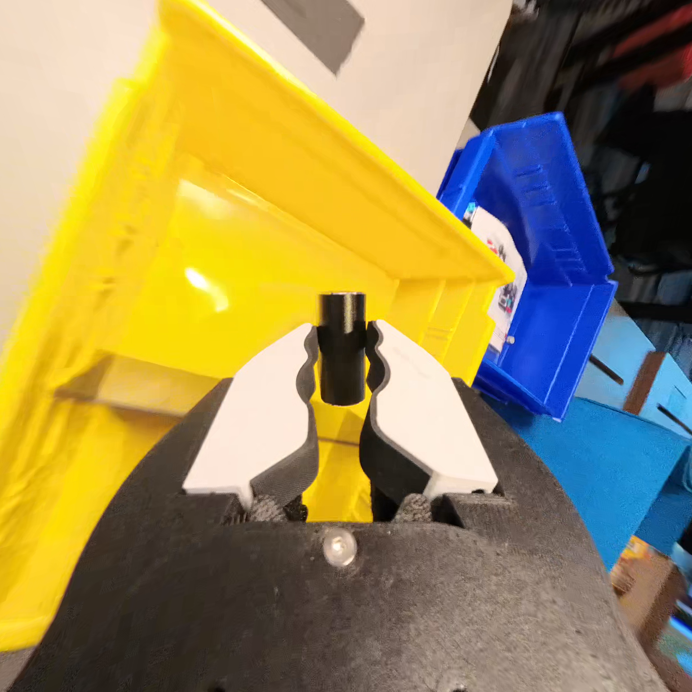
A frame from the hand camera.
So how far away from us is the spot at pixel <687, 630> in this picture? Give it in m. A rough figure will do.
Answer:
It's about 2.63 metres away.
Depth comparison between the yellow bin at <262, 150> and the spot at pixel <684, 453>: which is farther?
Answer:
I'd go with the spot at pixel <684, 453>.
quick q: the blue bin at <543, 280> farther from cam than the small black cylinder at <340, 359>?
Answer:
Yes.
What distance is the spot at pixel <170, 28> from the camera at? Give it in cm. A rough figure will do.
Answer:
About 10 centimetres.
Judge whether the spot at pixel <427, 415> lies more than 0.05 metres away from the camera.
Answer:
Yes.
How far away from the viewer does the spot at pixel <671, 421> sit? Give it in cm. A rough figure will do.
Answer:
Approximately 116 centimetres.
